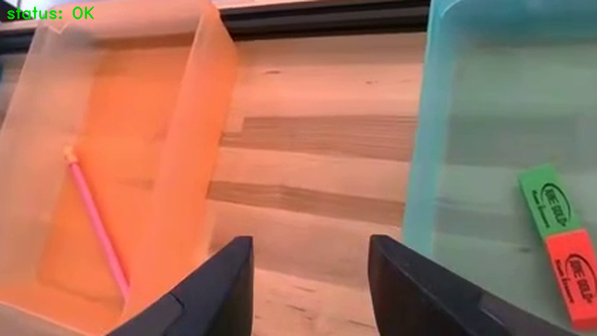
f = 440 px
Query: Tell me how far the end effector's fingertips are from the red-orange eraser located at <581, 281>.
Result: From the fingertips, the distance to the red-orange eraser located at <581, 281> comes to 20 centimetres.
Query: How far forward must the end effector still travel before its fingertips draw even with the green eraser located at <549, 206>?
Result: The approach-axis offset between the TCP and the green eraser located at <549, 206> is 13 centimetres.
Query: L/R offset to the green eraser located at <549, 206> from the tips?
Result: The side offset from the fingertips to the green eraser located at <549, 206> works out to 14 centimetres to the right.
